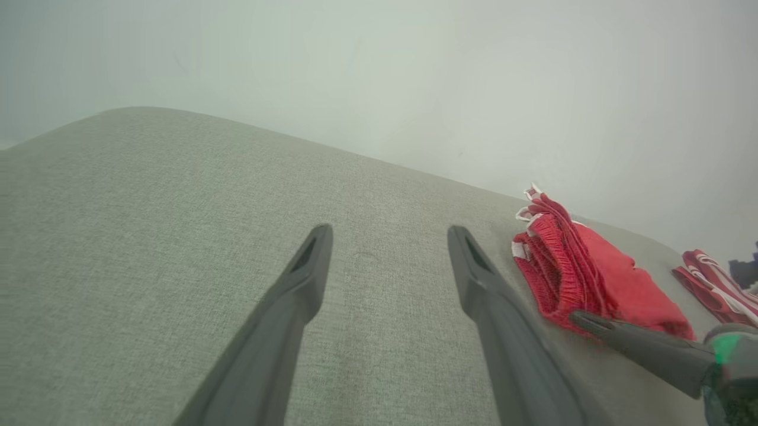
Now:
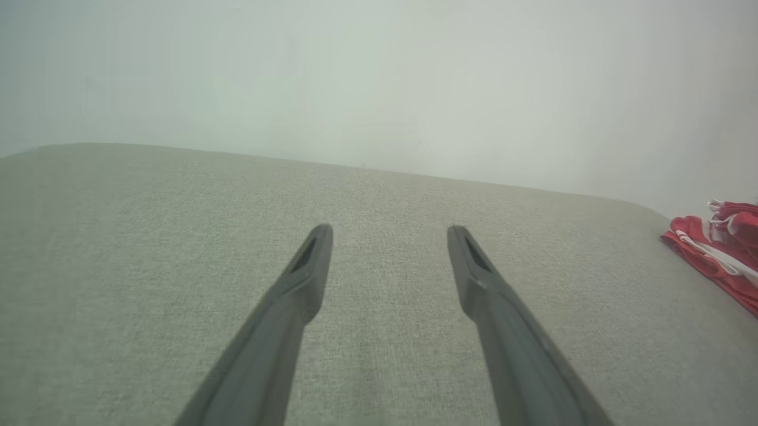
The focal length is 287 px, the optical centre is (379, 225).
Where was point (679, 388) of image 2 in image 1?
[662, 388]
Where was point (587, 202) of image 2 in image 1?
[608, 229]
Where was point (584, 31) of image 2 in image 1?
[628, 70]
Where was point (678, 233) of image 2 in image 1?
[691, 268]
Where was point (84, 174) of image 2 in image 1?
[181, 134]
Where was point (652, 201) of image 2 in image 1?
[676, 244]
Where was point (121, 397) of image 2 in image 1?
[222, 294]
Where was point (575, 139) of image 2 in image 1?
[606, 171]
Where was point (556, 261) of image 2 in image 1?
hidden
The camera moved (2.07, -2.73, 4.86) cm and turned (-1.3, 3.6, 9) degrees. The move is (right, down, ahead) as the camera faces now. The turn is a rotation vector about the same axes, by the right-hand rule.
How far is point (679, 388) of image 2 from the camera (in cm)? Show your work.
Same point in image 1: (662, 388)
Lens distortion: too large to triangulate
Estimated depth: about 20.2 cm
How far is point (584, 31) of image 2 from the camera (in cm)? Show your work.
Same point in image 1: (628, 70)
Lens distortion: too large to triangulate
Estimated depth: about 51.9 cm
